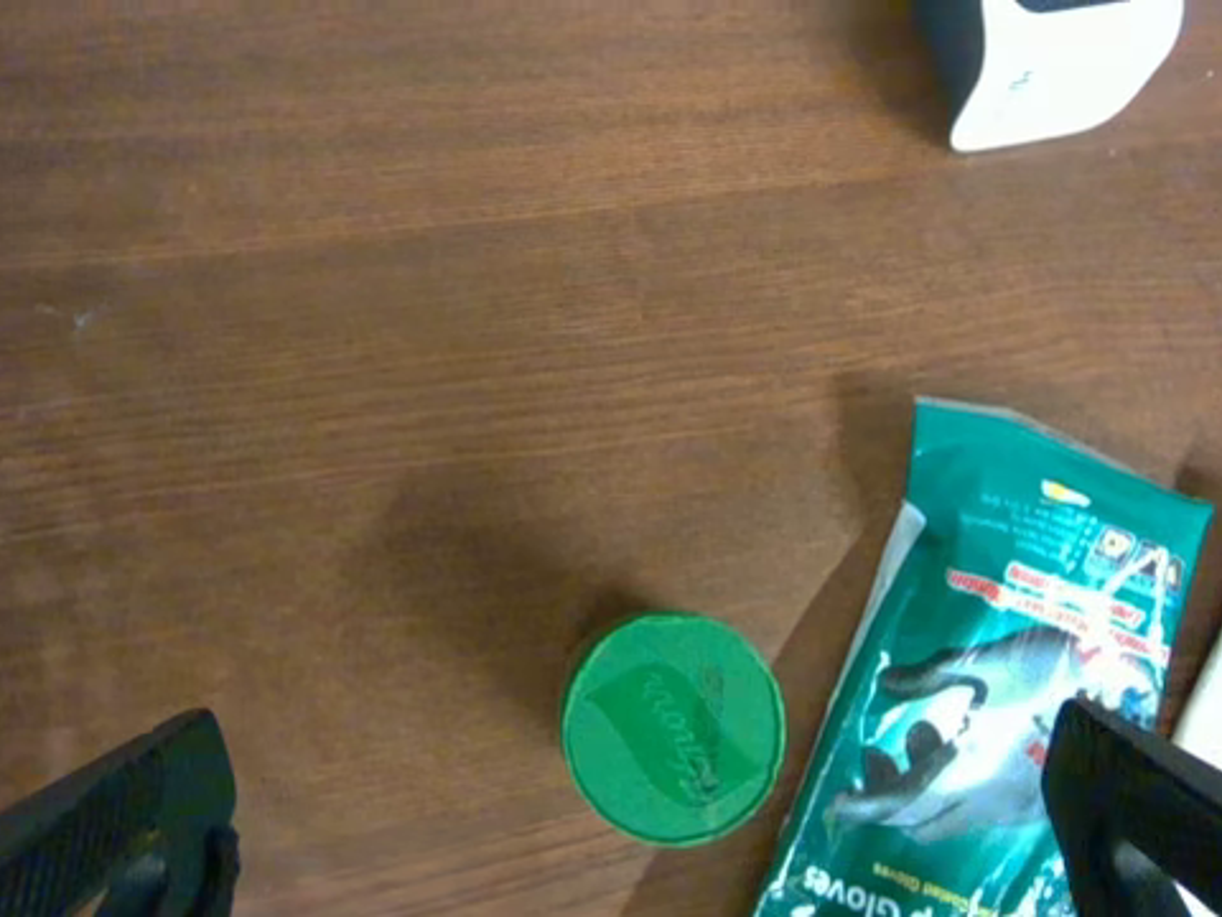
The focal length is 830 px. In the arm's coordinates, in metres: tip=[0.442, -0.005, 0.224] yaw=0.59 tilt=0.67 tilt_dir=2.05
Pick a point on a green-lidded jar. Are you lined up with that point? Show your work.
Green-lidded jar: at (673, 701)
Going straight down, the gripper lands at: (593, 682)
Error right in the picture ≈ 0.024 m
Error up in the picture ≈ -0.005 m
Picture right, in the arm's axes = (cos(yaw), sin(yaw)) = (cos(0.59), sin(0.59)) = (0.831, 0.556)
Picture up, in the arm's axes = (-sin(yaw), cos(yaw)) = (-0.556, 0.831)
Move = error right * picture right + error up * picture up = 0.024 * (0.831, 0.556) + (-0.005) * (-0.556, 0.831) = (0.023, 0.009) m
Goal = tip + move = (0.442, -0.005) + (0.023, 0.009) = (0.465, 0.004) m
Length of the move = sqrt(0.023^2 + 0.009^2) = 0.025 m
Lined up (within 0.02 m)? 0.025 >= 0.02, so no
